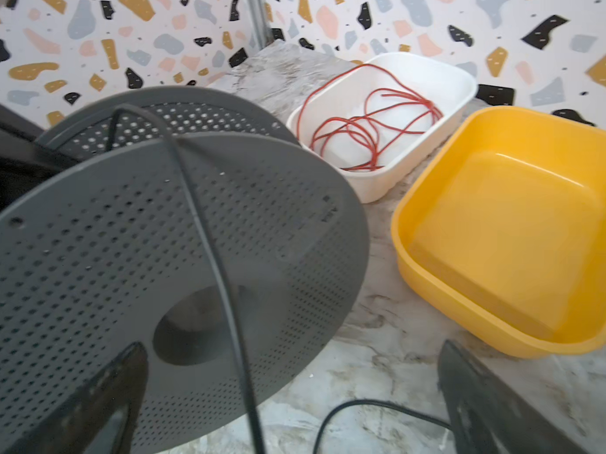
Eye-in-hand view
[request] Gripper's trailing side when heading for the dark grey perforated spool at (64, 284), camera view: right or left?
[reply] right
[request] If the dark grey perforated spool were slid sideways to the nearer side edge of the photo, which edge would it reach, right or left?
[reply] left
